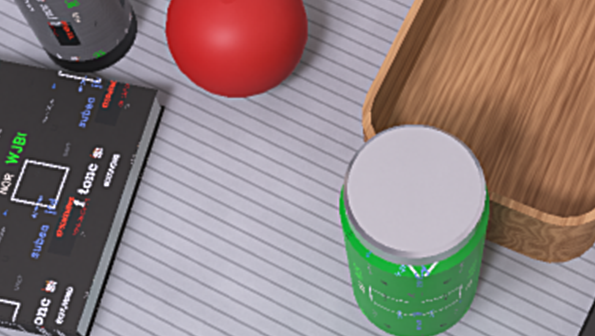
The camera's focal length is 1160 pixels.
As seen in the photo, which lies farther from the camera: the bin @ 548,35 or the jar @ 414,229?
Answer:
bin
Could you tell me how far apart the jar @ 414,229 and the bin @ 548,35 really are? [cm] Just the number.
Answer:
22.4
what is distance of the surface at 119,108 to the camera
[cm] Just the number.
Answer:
64.1
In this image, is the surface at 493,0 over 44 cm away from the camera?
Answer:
Yes.
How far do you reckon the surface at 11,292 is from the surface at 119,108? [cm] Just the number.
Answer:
11.1
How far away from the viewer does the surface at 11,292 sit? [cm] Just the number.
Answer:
60.7
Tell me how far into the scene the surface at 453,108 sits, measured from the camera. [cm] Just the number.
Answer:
64.5
